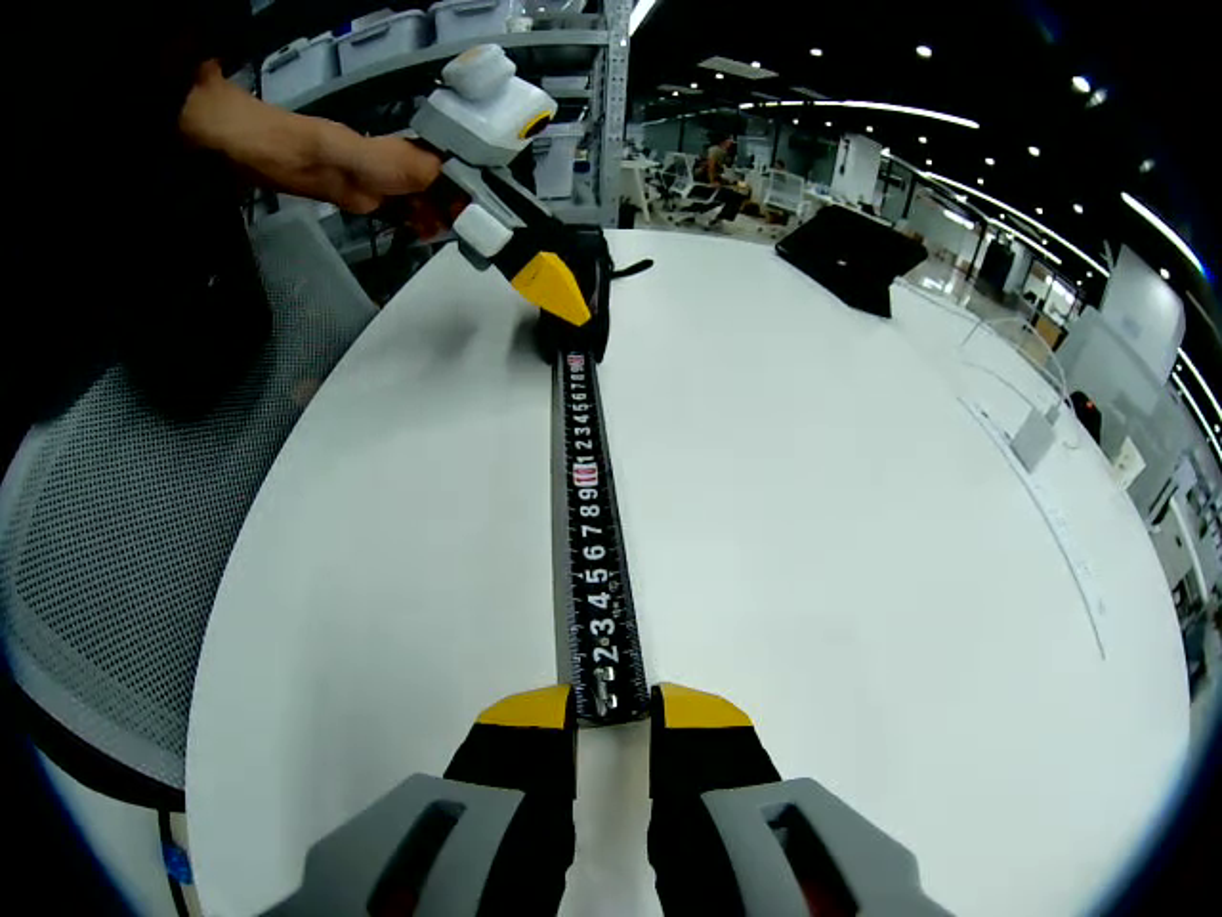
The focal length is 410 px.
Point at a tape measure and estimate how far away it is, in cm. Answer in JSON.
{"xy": [592, 572], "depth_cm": 14.4}
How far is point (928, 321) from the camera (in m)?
0.451
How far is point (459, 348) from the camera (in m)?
0.273
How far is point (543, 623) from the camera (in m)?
0.144
